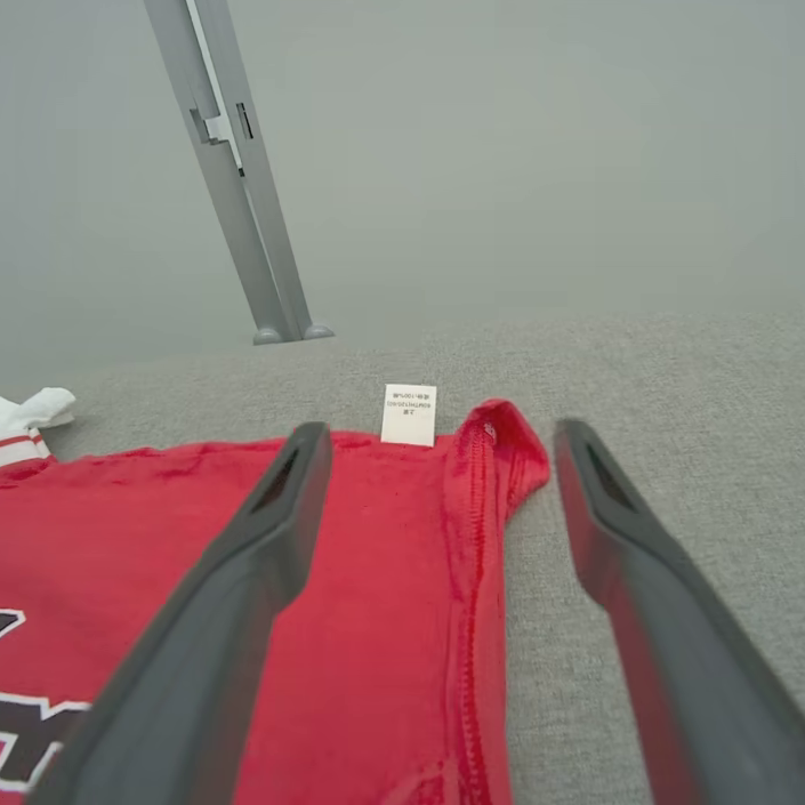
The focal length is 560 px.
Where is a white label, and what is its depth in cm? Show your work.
Location: (408, 415)
Endpoints: (407, 443), (410, 385)
Size in pixels = √((410 − 407)² + (443 − 385)²) = 58 px
Actual size ≈ 3.0 cm
Distance = focal length × actual size ÷ size in pixels = 560 × 3.0 ÷ 58 = 29.0 cm
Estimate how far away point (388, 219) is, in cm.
66.0
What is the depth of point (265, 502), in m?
0.087
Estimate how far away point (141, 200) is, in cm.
66.0
